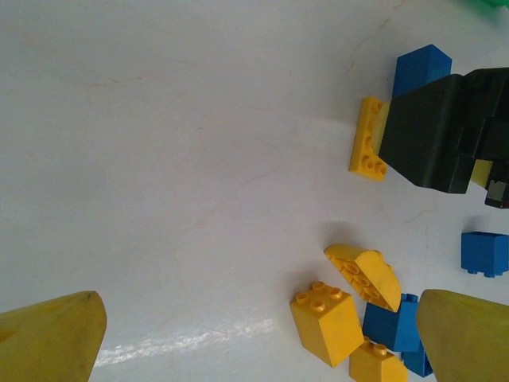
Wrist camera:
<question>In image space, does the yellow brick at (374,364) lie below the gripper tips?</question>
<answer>yes</answer>
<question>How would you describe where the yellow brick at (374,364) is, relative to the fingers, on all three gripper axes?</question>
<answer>right by 3.5 inches / down by 5.8 inches / forward by 3.4 inches</answer>
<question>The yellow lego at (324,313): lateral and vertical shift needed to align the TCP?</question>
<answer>right by 1.7 inches / down by 3.4 inches</answer>
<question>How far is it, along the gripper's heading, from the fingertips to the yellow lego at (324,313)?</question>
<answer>3.0 inches</answer>
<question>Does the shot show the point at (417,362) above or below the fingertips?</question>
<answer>below</answer>
